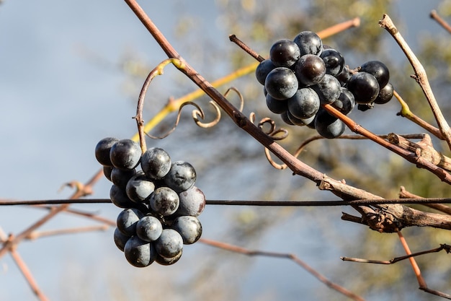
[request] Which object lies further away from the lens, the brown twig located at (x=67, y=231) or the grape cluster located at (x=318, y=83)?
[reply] the brown twig
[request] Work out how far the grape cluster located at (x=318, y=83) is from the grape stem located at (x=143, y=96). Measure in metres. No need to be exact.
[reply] 0.07 m
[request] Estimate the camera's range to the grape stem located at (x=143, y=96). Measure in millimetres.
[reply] 324 mm
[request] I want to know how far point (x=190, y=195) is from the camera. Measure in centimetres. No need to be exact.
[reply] 31 cm
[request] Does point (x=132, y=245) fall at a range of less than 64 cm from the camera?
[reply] yes
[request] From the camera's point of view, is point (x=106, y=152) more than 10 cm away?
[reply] yes
